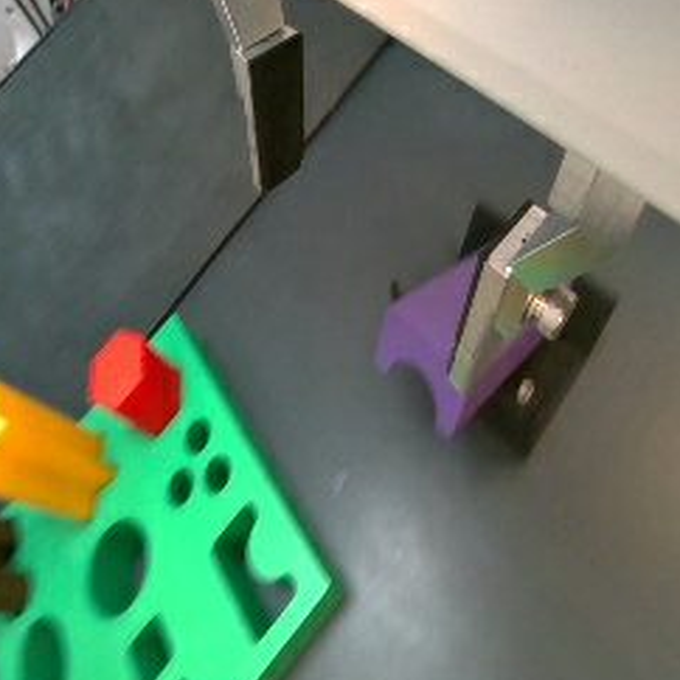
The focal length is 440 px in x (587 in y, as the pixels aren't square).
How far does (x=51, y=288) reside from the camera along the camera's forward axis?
0.418 m

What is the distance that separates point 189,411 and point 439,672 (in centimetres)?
23.7

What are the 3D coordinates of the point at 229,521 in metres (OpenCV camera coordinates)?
(-0.081, 0.099, 0.319)

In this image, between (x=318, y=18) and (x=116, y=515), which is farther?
(x=318, y=18)

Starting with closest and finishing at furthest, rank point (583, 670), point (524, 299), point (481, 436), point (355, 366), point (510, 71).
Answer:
point (510, 71) < point (524, 299) < point (583, 670) < point (481, 436) < point (355, 366)

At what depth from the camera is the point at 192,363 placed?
37.4 cm

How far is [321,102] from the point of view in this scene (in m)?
0.487

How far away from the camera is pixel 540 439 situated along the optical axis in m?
0.330

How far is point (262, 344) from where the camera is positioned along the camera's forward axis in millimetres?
423

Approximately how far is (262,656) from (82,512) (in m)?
0.171

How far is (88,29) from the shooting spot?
40.5 cm

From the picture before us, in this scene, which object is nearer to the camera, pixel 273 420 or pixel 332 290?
pixel 273 420

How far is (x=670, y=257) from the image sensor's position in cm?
35.1

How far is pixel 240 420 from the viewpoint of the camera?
36.6 centimetres

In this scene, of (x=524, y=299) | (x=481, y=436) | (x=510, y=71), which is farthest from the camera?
(x=481, y=436)

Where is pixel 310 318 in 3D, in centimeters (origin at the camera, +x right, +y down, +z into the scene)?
(-2.8, -1.5, 41.8)

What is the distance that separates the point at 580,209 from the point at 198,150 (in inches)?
16.76

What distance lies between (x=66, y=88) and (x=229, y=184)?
15.9cm

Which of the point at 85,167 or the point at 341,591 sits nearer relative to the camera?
the point at 341,591

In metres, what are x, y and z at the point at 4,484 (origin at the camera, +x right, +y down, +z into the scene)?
(-0.220, 0.071, 0.283)

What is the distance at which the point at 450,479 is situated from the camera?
338 mm

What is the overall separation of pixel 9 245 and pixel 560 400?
0.488 meters

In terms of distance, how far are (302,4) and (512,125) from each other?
24.0 cm
